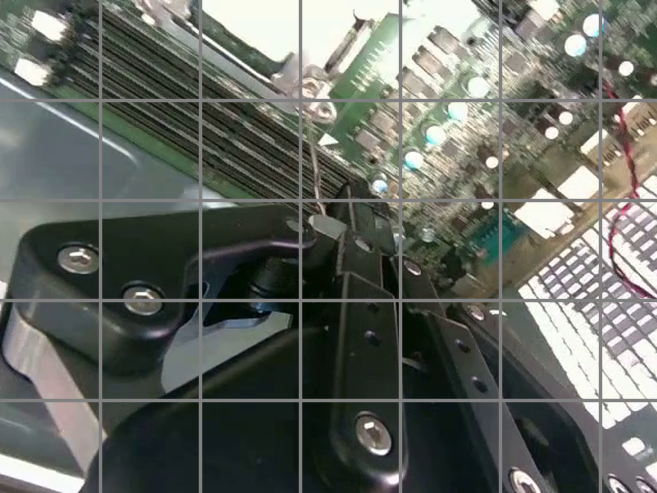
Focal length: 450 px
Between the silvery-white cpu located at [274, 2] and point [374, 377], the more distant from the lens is the silvery-white cpu located at [274, 2].
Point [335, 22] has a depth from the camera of 17.8 centimetres.
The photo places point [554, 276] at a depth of 20.2 centimetres.
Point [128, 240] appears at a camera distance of 8.2 centimetres.
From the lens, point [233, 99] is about 19.8 centimetres away.
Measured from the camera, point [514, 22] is 17.1 centimetres away.
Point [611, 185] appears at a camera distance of 19.7 centimetres.
